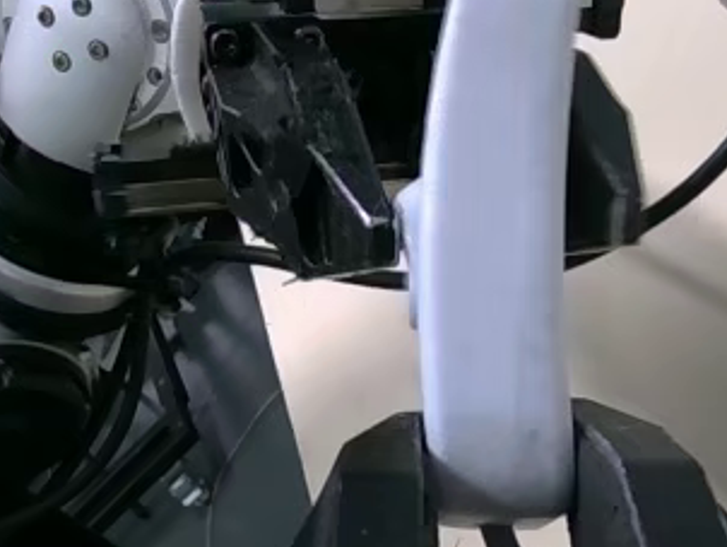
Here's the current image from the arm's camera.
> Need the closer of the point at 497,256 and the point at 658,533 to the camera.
That's the point at 658,533.
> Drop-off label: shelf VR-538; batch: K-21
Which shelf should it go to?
It should go to shelf VR-538.
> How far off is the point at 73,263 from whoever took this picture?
That's 30.3cm.
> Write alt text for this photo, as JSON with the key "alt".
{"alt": "Close-up of a long white object between black gripper fingers, with robotic equipment and black cables in the background"}
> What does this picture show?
A long white object is held between black gripper fingers above a pale surface, with another black gripper and robotic equipment behind it.
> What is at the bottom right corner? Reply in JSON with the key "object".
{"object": "black gripper finger"}
